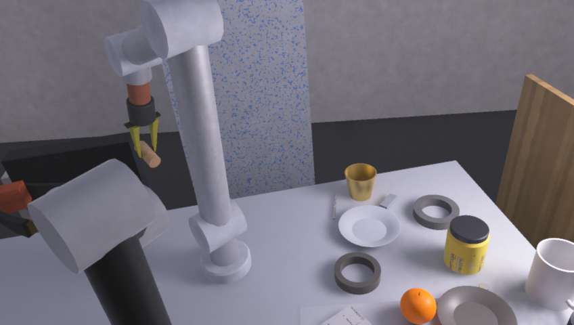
[INFO] the plate at (x=369, y=225) z distance from camera: 1133 millimeters
[INFO] the cup at (x=360, y=175) camera range: 1251 millimeters
[INFO] viewer distance to the cylinder at (x=149, y=155): 1211 millimeters
[INFO] camera depth of pixel (x=445, y=216): 1144 millimeters
[INFO] pixel (x=169, y=75) depth value: 1991 millimeters
[INFO] viewer distance to pixel (x=281, y=208): 1228 millimeters
